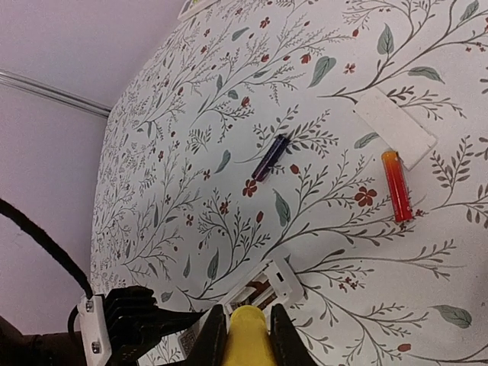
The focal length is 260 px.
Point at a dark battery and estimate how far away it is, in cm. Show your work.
Pixel: (269, 158)
Edges: (256, 181), (285, 135)
Size in the image = √((285 − 256)² + (181 − 135)²) = 54 px
True size ≈ 4.6 cm
Depth = focal length × true size ÷ size in the image = 260 × 4.6 ÷ 54 = 22.1 cm
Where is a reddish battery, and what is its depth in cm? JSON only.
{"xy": [396, 185], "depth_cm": 13.5}
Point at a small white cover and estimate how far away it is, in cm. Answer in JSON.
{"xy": [395, 127], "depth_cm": 14.6}
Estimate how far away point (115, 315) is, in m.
0.108
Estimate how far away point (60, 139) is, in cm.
63.8
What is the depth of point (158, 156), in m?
0.378
